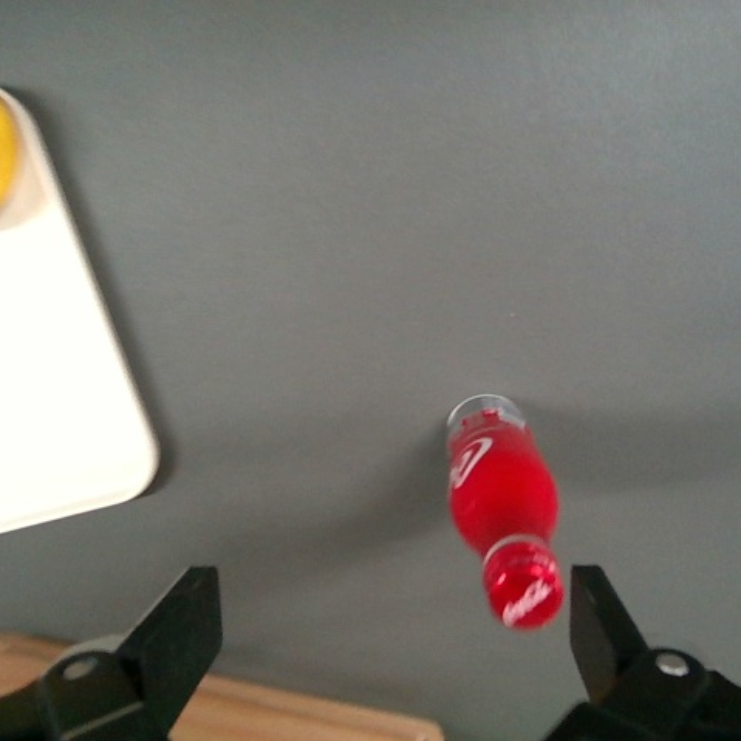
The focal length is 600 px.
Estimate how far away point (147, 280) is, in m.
0.364
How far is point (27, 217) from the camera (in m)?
0.355
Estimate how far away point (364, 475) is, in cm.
39.0
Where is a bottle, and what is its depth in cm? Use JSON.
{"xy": [503, 491], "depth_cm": 25.7}
